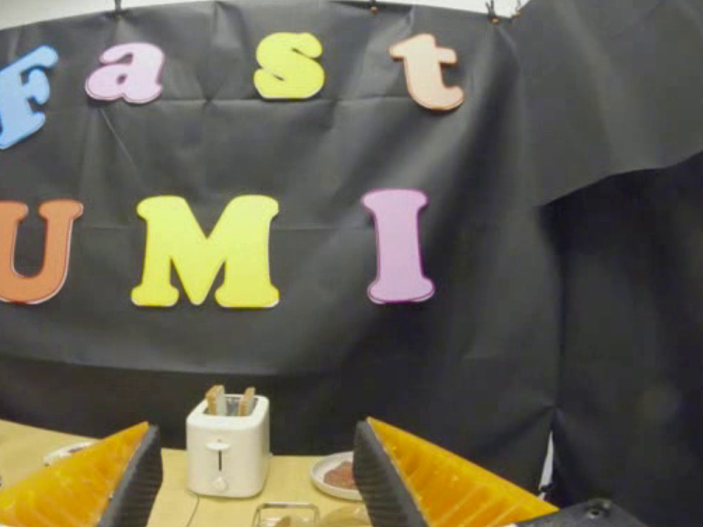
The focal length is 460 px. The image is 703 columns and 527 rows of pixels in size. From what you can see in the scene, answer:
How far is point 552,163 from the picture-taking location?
102.0 cm

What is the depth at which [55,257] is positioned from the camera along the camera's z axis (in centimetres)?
91.1

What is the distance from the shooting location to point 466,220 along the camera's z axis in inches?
43.39

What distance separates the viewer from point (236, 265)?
39.89 inches

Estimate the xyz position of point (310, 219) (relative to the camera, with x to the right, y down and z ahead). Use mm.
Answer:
(-94, -118, 1057)

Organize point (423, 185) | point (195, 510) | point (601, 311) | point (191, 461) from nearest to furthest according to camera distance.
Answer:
point (195, 510) < point (191, 461) < point (601, 311) < point (423, 185)

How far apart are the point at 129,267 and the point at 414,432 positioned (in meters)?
0.818

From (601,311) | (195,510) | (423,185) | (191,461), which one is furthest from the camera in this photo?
(423,185)

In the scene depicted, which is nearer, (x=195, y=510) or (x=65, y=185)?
(x=195, y=510)

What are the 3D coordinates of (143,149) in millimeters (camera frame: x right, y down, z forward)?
(-506, -327, 1003)

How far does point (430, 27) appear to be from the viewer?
1171 mm

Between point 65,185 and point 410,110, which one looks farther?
point 410,110

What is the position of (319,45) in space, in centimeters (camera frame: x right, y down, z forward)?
(-6.0, -67.8, 111.2)

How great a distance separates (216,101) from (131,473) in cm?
112.6

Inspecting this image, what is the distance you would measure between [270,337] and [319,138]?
56.5cm

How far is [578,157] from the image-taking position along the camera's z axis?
923 millimetres

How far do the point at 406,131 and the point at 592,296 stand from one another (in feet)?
2.137

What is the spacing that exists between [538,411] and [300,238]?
78.0 cm

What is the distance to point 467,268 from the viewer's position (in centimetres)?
108.5

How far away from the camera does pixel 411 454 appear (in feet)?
0.431

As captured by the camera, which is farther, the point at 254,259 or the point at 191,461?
the point at 254,259

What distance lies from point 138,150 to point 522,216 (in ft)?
3.240

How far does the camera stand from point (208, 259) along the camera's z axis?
3.293 feet
